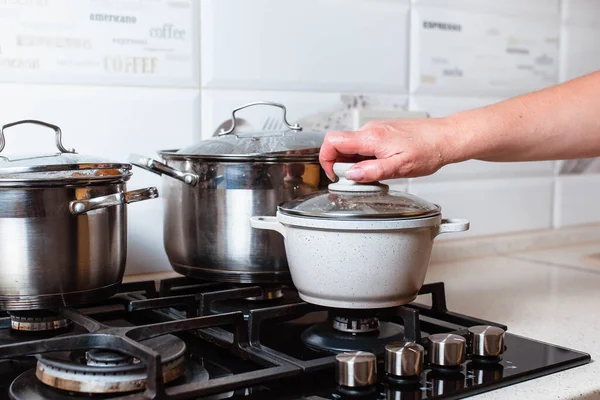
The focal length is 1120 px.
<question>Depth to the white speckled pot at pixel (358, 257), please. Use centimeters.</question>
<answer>Its depth is about 135.6 cm.</answer>
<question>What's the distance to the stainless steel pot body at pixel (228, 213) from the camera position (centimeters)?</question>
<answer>Maybe 154.4 cm.</answer>
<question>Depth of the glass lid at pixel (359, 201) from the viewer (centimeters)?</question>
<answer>Depth: 137.9 cm.</answer>
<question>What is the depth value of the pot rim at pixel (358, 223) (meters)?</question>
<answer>About 1.338 m from the camera.</answer>
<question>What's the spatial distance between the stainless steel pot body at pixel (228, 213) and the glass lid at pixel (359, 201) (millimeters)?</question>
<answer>The distance is about 239 mm.</answer>
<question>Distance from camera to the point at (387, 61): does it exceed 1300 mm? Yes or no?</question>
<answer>yes</answer>
